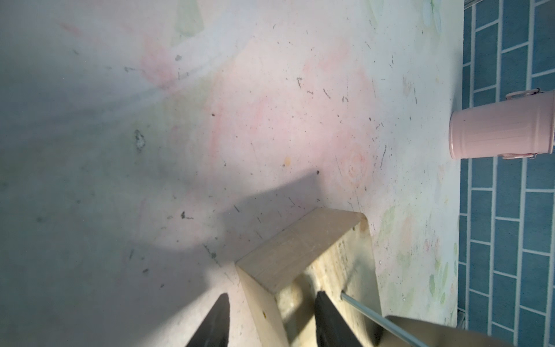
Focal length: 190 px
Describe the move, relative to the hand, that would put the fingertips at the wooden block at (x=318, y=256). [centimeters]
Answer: right 2.3 cm; up 1.6 cm; forward 0.8 cm
